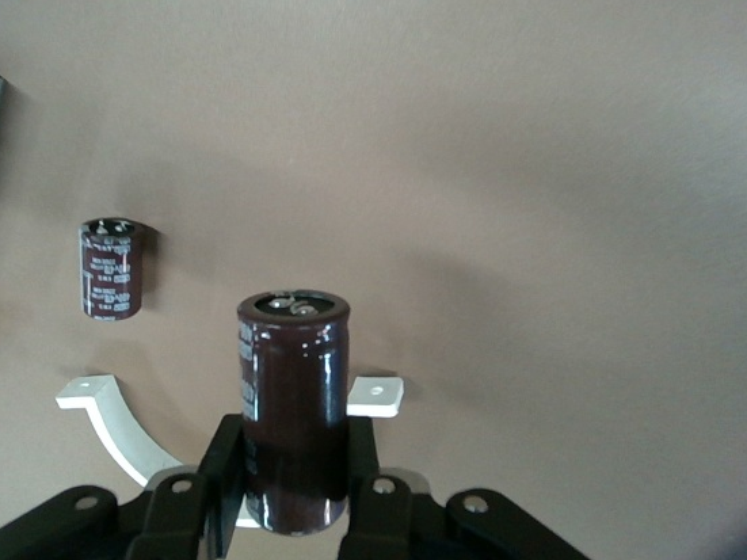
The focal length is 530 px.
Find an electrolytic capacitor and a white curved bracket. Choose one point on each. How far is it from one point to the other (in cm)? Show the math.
Electrolytic capacitor: pixel (293, 403), depth ≈ 13.4 cm
White curved bracket: pixel (113, 427), depth ≈ 30.8 cm
Offset in the image plane ≈ 13.2 cm
Depth offset = 30.8 − 13.4 = 17.4 cm
Straight-line distance = √(offset in the image plane² + depth offset²) = √(13.2² + 17.4²) = 21.8 cm
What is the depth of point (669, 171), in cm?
21.0
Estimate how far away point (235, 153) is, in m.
0.25
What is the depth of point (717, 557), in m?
0.27
